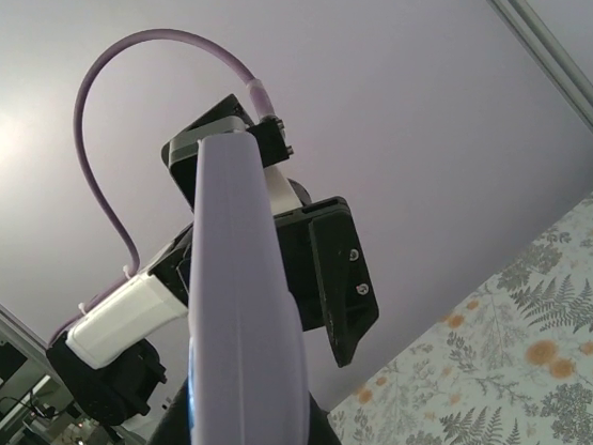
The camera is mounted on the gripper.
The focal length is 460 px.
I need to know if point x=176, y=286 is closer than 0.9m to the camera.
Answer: yes
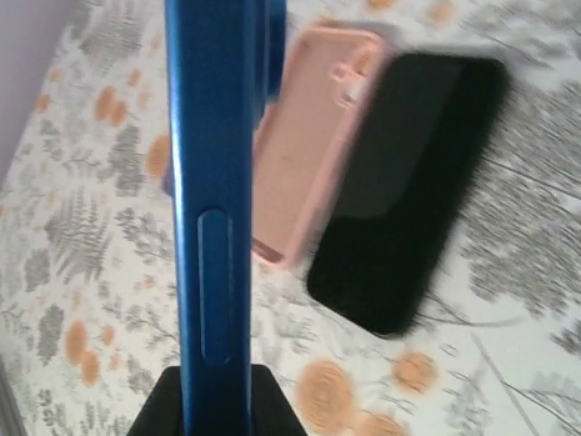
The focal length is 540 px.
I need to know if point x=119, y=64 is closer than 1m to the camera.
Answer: yes
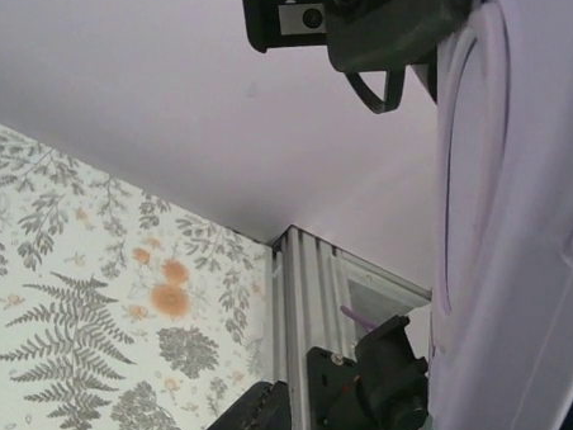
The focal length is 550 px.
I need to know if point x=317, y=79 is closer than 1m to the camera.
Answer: yes
